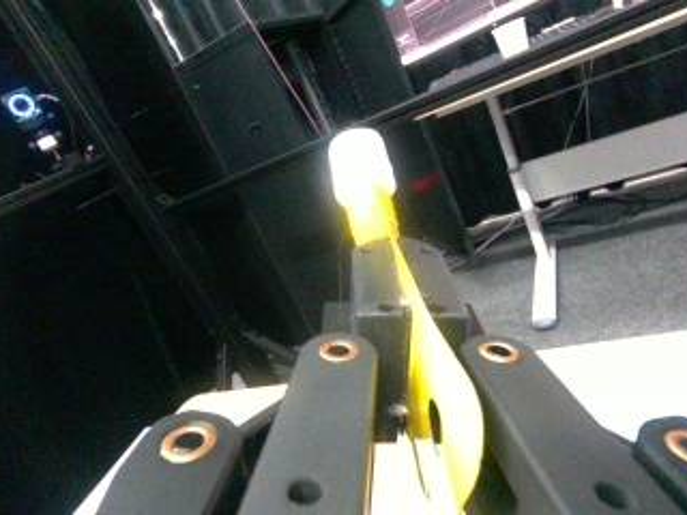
Pixel (548, 52) or pixel (381, 114), which one's closer?
Pixel (548, 52)

pixel (685, 327) or pixel (559, 142) nearer to camera
Pixel (685, 327)

How far does pixel (381, 114) sit from pixel (685, 327)? A rough figure will do. Spell it out.
Ninety-four centimetres

I need the actual distance from pixel (125, 344) to pixel (559, 142), not the on-screen one. A rough figure will do. Spell it out.
One hundred fifty-seven centimetres

Is pixel (9, 325) more than 50 centimetres from where the picture was taken? (Y/N)
Y

Depth comparison between pixel (531, 119) and pixel (125, 344): which is farther?
Pixel (531, 119)

